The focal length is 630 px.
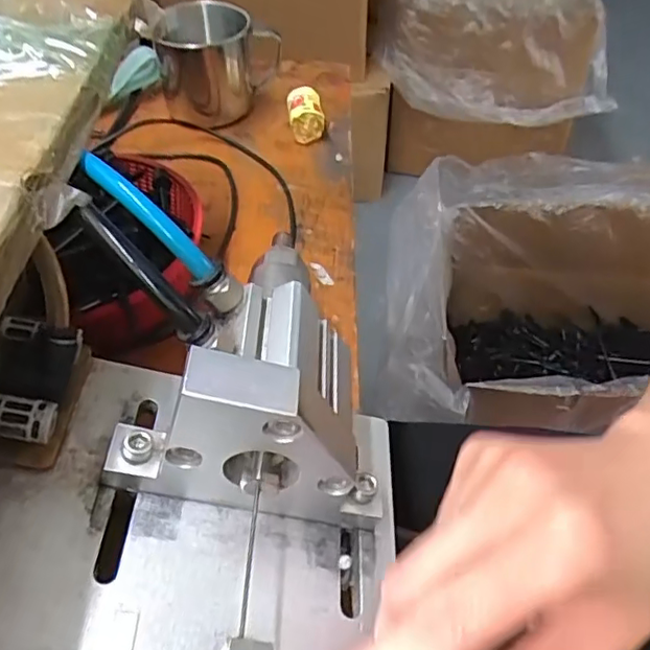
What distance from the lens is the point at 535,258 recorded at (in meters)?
0.97

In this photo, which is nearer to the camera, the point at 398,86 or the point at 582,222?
the point at 582,222

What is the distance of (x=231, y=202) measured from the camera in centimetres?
42.8

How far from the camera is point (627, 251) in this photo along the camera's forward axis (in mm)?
930

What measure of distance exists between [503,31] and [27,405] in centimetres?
132.1

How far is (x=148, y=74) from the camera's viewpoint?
0.50m

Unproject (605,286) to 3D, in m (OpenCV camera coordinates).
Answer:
(0.451, -0.061, 1.005)

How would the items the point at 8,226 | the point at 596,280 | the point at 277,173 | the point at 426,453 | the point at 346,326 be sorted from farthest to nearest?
the point at 596,280 > the point at 426,453 > the point at 277,173 > the point at 346,326 > the point at 8,226

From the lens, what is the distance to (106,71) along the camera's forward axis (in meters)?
0.26

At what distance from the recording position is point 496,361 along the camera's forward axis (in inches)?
38.09

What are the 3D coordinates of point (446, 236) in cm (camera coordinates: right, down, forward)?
(17.8, -12.9, 91.5)

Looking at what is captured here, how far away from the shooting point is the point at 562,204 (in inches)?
34.39

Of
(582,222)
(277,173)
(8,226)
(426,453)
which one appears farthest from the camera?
(582,222)

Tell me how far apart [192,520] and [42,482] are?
56 mm

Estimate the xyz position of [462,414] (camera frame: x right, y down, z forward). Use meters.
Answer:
(0.147, 0.095, 0.668)

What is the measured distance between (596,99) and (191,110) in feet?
4.03

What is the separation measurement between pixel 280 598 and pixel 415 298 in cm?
56.2

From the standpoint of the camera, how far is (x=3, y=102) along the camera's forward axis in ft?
0.76

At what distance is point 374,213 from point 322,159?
42.40 inches

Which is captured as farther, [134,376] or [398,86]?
[398,86]

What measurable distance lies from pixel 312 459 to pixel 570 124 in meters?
1.49

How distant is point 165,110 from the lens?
498mm
